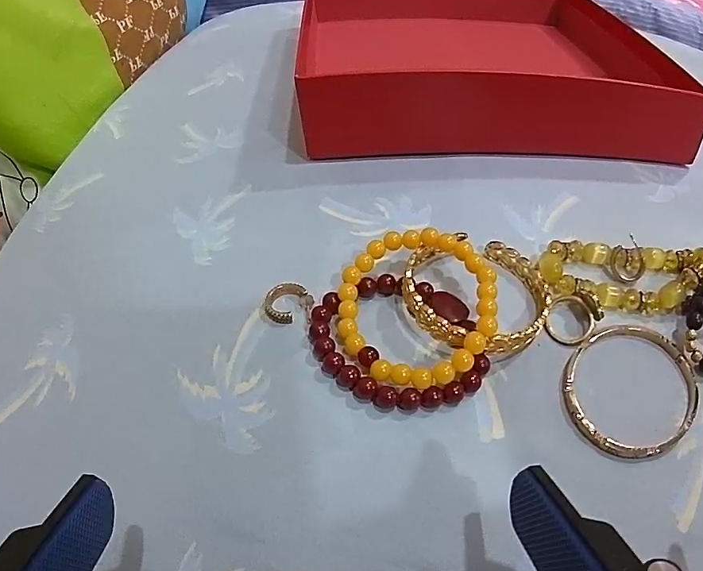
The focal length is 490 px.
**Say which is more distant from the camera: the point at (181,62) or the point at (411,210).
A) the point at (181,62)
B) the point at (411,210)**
A

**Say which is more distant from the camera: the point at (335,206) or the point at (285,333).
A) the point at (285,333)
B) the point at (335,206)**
B

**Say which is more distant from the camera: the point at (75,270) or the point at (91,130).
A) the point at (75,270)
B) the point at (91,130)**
B

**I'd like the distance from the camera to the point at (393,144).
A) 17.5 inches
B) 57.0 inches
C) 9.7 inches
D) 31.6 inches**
C

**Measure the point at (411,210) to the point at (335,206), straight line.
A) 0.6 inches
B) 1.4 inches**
B

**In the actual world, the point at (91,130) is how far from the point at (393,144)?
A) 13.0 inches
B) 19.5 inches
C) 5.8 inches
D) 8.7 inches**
D

